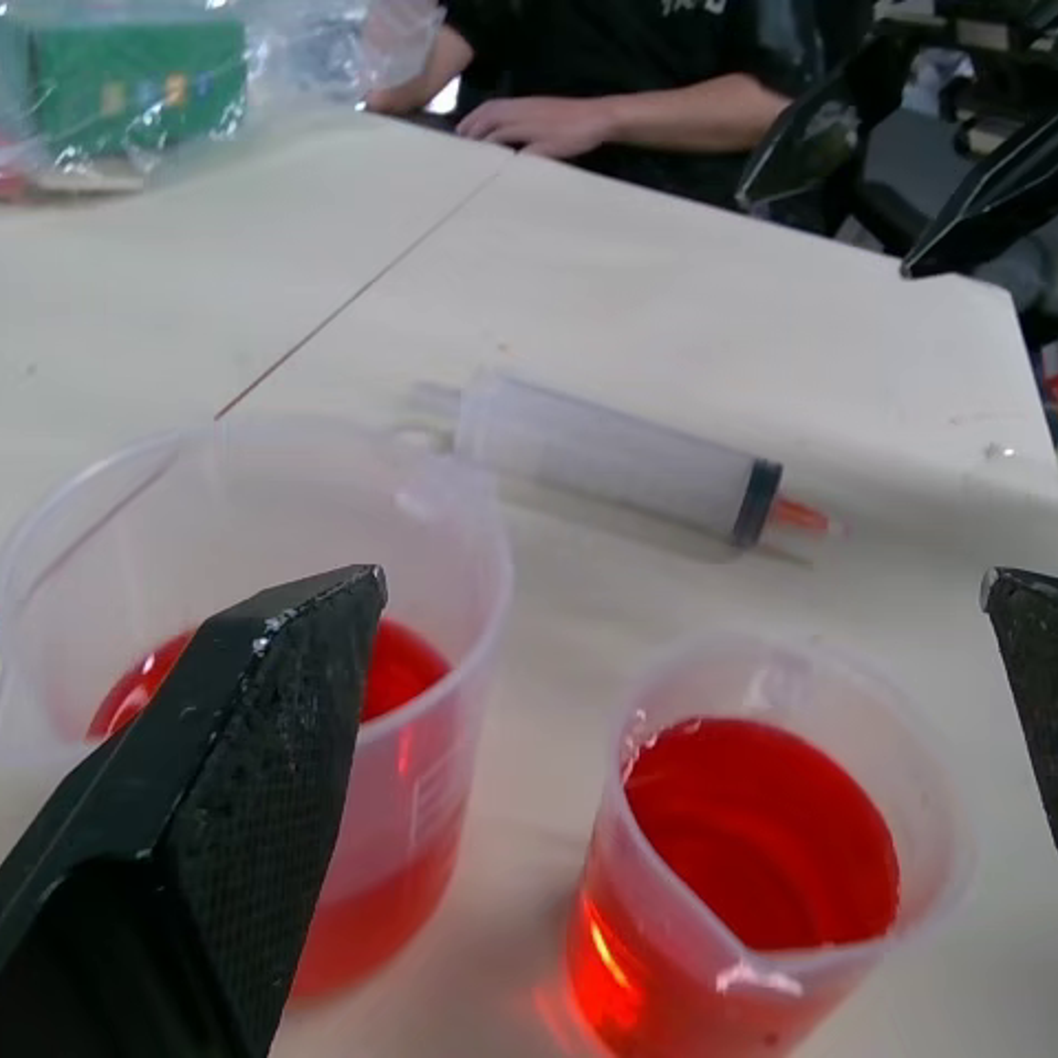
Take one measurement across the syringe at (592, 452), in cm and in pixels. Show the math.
Physical span: about 18.7 cm
Endpoints: (413, 395), (827, 527)
Span in pixels = sqrt((827 - 413)^2 + (527 - 395)^2) = 435 px
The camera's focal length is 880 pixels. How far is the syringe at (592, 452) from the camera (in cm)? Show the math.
Distance from the camera = focal length * physical span / span in pixels = 880 * 18.7 / 435 = 37.8 cm
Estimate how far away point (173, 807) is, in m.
0.06
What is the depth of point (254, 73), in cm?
54.5
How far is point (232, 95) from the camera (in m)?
0.53
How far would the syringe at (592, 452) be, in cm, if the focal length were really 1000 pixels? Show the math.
Distance from the camera = focal length * physical span / span in pixels = 1000 * 18.7 / 435 = 43.0 cm
